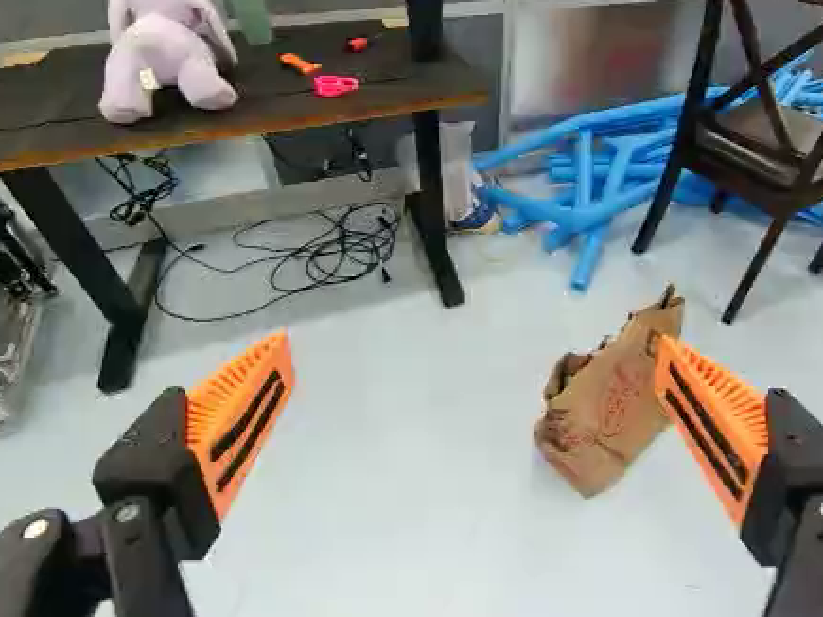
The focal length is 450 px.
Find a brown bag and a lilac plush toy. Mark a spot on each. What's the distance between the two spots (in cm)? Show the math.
Brown bag: at (602, 415), depth: about 88.9 cm
Lilac plush toy: at (161, 17), depth: about 82.1 cm
Difference in the image plane: about 111.8 cm
Depth difference = 88.9 - 82.1 = 6.8 cm
Total distance = sqrt(difference in the image plane^2 + depth difference^2) = sqrt(111.8^2 + 6.8^2) = 112.0 cm
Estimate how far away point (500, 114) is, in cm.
171.6
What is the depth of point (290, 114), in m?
0.849
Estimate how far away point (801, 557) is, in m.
0.094
